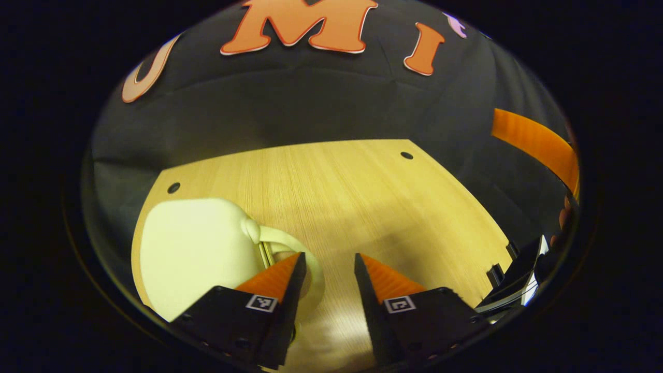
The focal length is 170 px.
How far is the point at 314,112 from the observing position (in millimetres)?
496

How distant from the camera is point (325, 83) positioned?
409 mm

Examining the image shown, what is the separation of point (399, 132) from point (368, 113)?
0.694 feet

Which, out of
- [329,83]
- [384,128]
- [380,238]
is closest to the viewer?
[380,238]

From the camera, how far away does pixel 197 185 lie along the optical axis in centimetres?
41.4

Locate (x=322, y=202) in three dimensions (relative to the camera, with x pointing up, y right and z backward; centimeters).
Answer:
(-3.8, -2.3, -41.8)

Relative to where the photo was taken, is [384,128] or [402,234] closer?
[402,234]

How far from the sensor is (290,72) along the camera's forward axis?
34.5 cm

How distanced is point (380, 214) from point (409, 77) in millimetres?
541

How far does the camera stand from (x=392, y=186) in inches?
19.38

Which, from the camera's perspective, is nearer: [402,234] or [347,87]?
[402,234]

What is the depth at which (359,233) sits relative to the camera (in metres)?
0.356

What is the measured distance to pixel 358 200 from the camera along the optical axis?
1.423 feet

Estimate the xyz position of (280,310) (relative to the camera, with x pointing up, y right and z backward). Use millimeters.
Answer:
(-72, -27, -62)

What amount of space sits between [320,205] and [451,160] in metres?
0.568

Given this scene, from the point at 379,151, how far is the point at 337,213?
15.72 inches

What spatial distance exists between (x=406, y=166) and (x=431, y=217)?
266 millimetres

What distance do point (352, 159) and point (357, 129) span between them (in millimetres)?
150

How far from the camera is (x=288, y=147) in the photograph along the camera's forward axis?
61.2cm

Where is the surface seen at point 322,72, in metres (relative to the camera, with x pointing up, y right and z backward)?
(0.391, -0.025, -0.372)

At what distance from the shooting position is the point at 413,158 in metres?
0.646

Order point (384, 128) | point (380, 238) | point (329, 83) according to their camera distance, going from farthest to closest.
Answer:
point (384, 128) → point (329, 83) → point (380, 238)

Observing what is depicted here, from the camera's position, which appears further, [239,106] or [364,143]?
[364,143]
